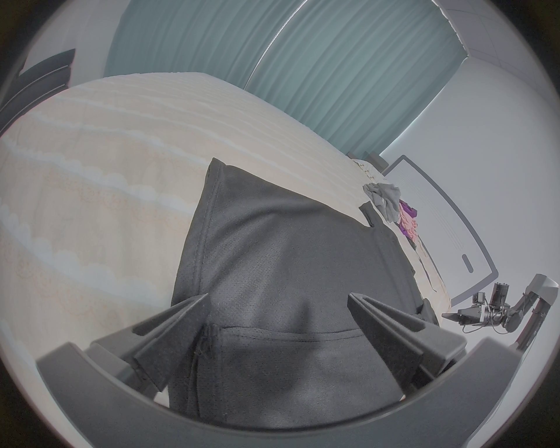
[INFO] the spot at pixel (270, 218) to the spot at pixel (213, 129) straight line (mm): 206
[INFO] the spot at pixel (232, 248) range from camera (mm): 117
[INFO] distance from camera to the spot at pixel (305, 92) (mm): 1122
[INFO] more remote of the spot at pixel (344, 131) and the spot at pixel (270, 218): spot at pixel (344, 131)
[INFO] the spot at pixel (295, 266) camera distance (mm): 143
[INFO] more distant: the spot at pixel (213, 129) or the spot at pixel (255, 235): spot at pixel (213, 129)
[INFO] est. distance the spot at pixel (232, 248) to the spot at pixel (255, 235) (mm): 26
